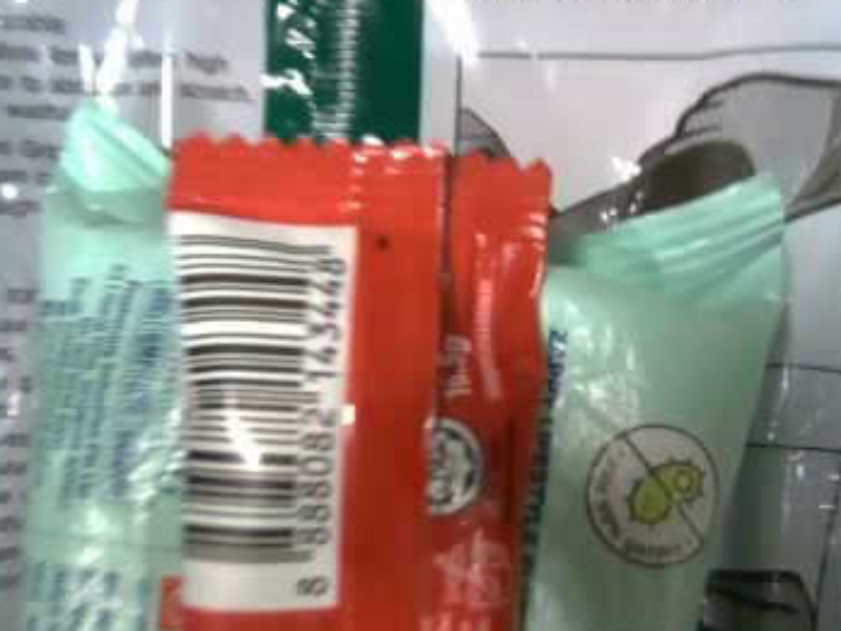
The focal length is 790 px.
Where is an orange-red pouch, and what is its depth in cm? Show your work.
Location: (308, 223)
Edges: (187, 495), (422, 502)
Size in pixels = √((422 − 187)² + (502 − 495)²) = 235 px
Real size ≈ 2.0 cm
Depth = focal length × real size / size in pixels = 790 × 2.0 / 235 = 6.7 cm
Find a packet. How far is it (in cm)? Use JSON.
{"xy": [660, 308], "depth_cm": 7.3}
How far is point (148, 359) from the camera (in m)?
0.073
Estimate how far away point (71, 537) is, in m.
0.072
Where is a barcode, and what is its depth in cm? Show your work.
Location: (264, 274)
Edges: (263, 223), (263, 608)
Size in pixels = 608 − 223 = 385 px
Real size ≈ 3.2 cm
Depth = focal length × real size / size in pixels = 790 × 3.2 / 385 = 6.6 cm
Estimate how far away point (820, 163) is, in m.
0.087
